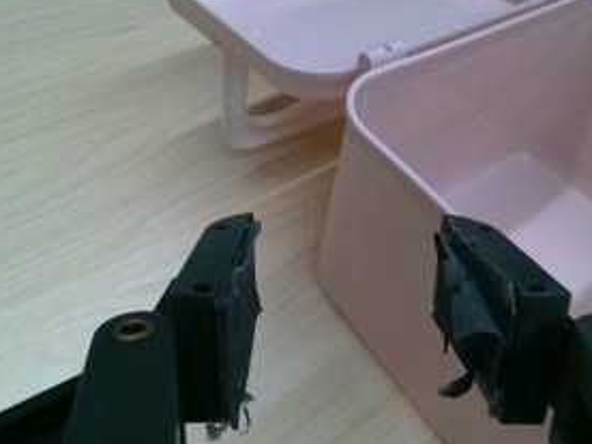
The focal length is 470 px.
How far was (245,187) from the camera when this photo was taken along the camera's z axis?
30.6cm

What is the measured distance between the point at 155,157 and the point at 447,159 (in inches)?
7.45

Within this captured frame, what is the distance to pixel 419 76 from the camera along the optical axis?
20.2cm

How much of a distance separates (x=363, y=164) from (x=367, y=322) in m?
0.093

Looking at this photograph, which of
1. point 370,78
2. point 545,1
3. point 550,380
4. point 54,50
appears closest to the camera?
point 550,380

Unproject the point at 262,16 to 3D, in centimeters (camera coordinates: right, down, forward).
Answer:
(-2.0, -12.3, 28.0)

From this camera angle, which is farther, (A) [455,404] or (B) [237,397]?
(A) [455,404]

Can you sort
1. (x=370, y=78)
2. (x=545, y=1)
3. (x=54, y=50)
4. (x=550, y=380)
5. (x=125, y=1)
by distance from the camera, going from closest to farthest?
1. (x=550, y=380)
2. (x=370, y=78)
3. (x=545, y=1)
4. (x=54, y=50)
5. (x=125, y=1)

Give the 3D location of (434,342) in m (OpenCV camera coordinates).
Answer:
(0.057, 0.049, 0.188)

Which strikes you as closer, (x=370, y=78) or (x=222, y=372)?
(x=222, y=372)

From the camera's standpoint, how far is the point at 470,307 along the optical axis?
0.084 m

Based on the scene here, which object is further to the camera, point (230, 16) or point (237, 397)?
point (230, 16)

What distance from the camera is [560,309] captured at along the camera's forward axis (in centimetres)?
7.3

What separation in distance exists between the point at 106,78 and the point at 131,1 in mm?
110

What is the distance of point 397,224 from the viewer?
0.562 ft

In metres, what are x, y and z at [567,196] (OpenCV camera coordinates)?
(0.194, -0.018, 0.326)

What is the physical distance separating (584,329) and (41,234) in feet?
0.911

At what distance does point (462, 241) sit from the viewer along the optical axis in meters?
0.095

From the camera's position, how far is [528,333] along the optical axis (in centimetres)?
7.4

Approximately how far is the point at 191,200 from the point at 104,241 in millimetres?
57

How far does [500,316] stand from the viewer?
3.10 inches

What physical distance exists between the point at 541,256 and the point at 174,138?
25.6cm

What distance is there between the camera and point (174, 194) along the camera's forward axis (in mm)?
297
